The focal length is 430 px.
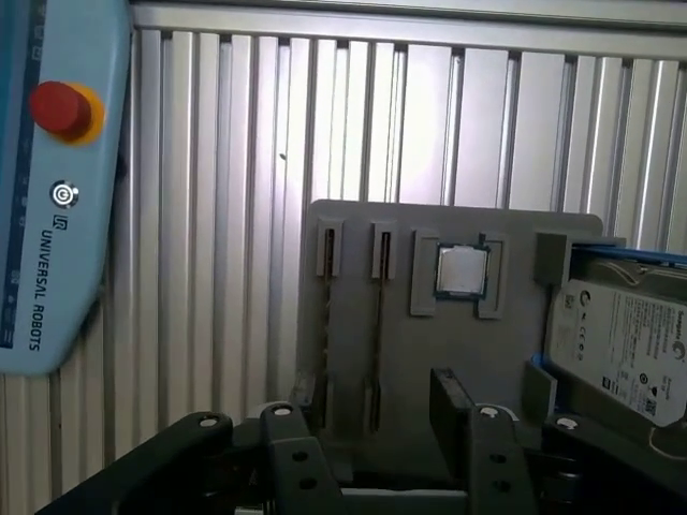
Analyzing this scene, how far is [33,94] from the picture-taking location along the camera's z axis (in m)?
0.235

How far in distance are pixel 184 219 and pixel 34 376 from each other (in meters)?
0.142

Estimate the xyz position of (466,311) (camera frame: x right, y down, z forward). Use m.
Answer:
(0.086, 0.035, 0.298)

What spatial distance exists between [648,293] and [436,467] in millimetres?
189

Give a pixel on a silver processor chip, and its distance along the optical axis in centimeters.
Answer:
[463,270], 28.4 centimeters

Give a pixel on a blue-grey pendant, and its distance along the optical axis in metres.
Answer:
[54, 181], 0.261 metres

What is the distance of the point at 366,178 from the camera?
0.297 metres

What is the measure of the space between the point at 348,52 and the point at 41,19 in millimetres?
187

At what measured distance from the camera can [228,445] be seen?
0.103 metres

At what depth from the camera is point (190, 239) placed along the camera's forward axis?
0.300 meters

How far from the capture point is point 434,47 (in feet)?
0.943

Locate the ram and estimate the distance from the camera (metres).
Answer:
[378,321], 0.296 metres

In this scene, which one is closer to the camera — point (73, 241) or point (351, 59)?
point (73, 241)

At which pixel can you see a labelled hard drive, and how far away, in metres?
(628, 343), 0.217 metres

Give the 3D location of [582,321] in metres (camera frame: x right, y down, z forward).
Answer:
(0.144, 0.036, 0.255)

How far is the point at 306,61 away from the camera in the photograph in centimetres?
28.8

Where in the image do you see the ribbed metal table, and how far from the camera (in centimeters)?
[215,162], 29.4 centimeters

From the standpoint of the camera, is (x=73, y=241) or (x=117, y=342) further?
(x=117, y=342)

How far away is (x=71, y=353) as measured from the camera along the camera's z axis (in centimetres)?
30.7

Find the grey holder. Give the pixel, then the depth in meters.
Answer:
[451,354], 0.302 meters

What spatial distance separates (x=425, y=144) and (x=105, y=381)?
11.36 inches

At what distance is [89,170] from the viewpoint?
0.260 metres
